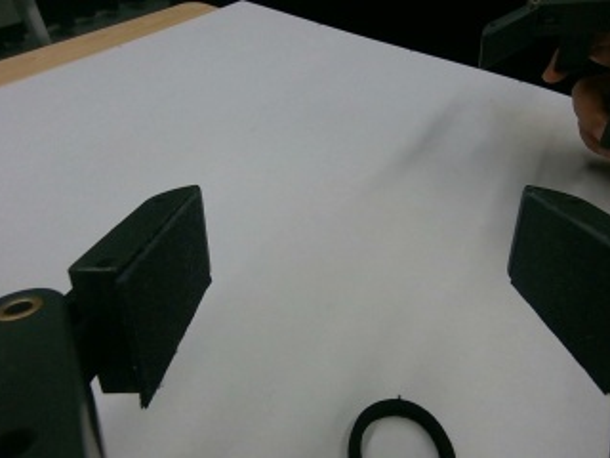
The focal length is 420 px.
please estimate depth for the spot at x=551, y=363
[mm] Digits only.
203
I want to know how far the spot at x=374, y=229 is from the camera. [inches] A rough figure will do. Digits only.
11
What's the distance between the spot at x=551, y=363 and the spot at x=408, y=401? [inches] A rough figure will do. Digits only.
3
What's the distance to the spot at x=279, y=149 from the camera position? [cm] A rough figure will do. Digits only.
33
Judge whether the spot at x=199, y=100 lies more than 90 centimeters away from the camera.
no
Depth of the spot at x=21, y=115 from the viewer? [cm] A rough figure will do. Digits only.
35
